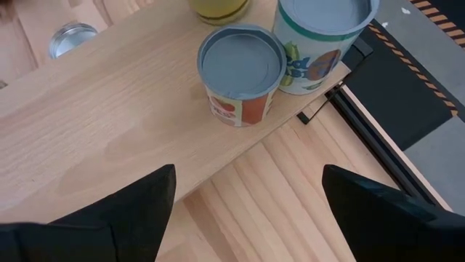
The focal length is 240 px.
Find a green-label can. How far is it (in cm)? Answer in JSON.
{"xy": [320, 36], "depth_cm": 14.7}
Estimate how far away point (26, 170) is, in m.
0.210
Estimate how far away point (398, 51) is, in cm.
141.9
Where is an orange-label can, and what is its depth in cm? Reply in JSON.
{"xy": [241, 73], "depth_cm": 18.0}
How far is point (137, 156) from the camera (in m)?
0.213
